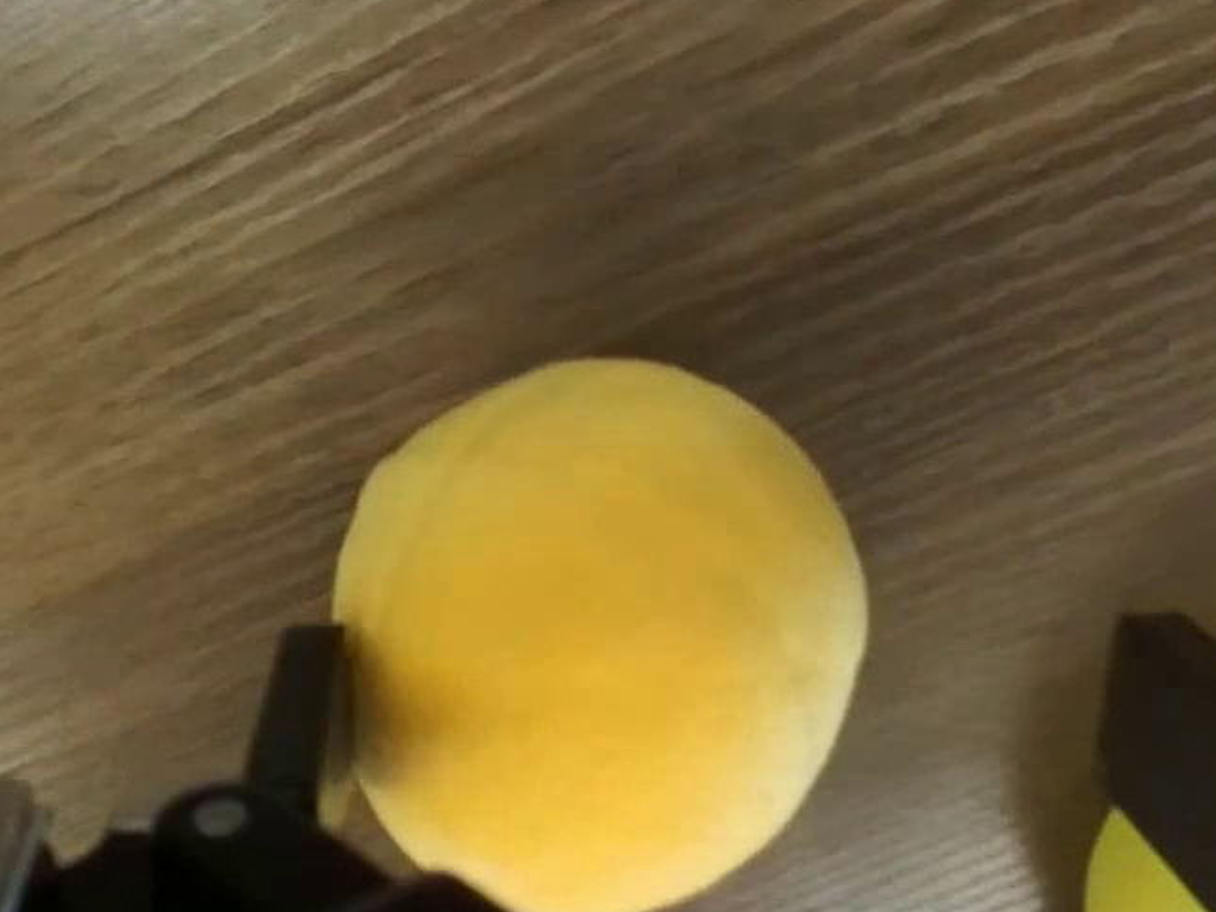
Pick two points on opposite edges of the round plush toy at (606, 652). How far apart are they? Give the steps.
Physical span ≈ 6.6 cm
Opposite edges: (565, 364), (643, 910)
Apparent span = √((643 - 565)² + (910 - 364)²) = 552 px
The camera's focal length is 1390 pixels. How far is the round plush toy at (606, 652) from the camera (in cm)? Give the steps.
Distance = focal length × physical span / apparent span = 1390 × 6.6 / 552 = 16.6 cm
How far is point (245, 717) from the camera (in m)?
0.225
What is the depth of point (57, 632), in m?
0.221
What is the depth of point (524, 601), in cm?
15.5
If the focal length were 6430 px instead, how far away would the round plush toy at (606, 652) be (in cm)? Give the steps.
Distance = focal length × physical span / apparent span = 6430 × 6.6 / 552 = 76.9 cm
